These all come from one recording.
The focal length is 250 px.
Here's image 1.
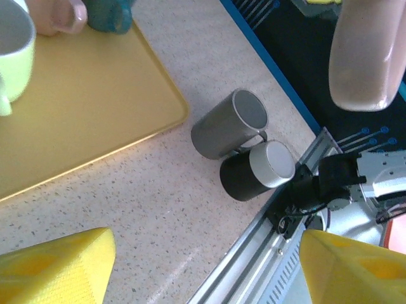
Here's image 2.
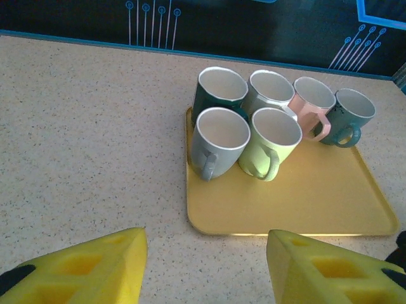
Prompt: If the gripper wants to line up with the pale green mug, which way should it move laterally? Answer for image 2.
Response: right

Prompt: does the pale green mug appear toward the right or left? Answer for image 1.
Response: left

